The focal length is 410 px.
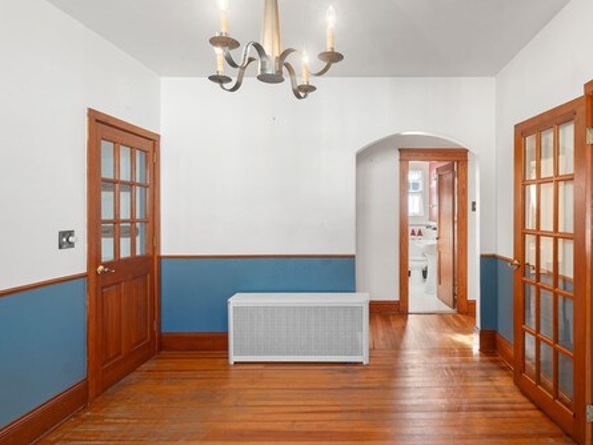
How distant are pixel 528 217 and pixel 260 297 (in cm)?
225

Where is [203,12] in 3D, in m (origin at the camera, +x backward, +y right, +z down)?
(-2.60, -0.59, -1.34)

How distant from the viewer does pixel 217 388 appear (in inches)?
122

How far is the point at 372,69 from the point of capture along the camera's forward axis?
11.6 feet

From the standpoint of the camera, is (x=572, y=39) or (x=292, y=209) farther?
(x=292, y=209)

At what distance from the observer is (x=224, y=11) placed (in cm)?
152

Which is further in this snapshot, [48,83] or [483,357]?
[483,357]

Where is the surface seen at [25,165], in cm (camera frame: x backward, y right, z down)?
(-239, -154, -32)

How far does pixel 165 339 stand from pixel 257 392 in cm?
131

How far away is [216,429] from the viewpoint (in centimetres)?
251

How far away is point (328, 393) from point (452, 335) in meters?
1.89

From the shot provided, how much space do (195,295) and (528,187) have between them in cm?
298

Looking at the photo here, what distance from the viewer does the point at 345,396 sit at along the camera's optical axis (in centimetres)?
289

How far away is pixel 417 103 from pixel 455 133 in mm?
458

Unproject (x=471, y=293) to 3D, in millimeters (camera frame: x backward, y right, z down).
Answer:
(-5019, 2214, 902)

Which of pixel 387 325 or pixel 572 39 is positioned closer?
pixel 572 39

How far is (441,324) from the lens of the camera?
15.0ft

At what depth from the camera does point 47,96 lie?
2545 mm

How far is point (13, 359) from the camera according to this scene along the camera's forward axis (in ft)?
7.56

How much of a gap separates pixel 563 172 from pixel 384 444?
1929 mm

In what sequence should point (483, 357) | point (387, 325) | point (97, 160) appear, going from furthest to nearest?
point (387, 325)
point (483, 357)
point (97, 160)

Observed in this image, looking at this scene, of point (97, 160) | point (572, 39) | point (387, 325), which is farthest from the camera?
point (387, 325)

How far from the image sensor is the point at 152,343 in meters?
3.78
